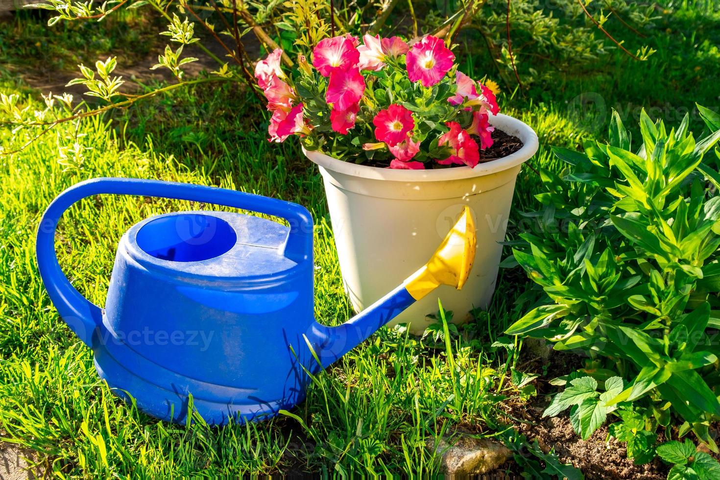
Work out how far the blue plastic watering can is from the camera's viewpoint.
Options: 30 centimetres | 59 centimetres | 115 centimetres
115 centimetres
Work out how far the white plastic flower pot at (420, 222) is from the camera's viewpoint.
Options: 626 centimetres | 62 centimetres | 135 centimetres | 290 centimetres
135 centimetres
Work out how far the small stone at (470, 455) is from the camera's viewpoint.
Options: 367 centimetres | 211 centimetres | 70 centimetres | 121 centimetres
121 centimetres
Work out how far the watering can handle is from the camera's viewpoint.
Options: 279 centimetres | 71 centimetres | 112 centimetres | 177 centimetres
112 centimetres
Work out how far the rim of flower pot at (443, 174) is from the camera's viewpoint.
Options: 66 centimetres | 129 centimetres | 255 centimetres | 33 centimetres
129 centimetres
